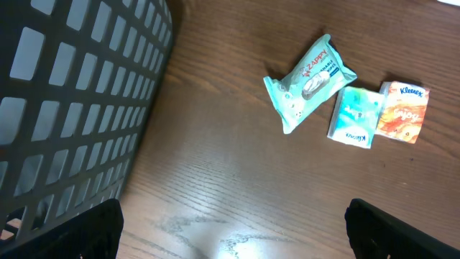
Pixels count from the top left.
**How far is the teal wipes pack located at <320, 75> in front of your fingers, counting only the gripper's forward direction?
(a) 0.842 m
(b) 0.226 m
(c) 1.625 m
(d) 0.436 m**
b

**Figure out whether the orange tissue pack located at <405, 107> lies left or right of the hand.
(a) left
(b) right**
b

**How far to go forward till I'm level with the orange tissue pack located at <405, 107>?
(a) 0.619 m
(b) 0.360 m
(c) 0.209 m**
c

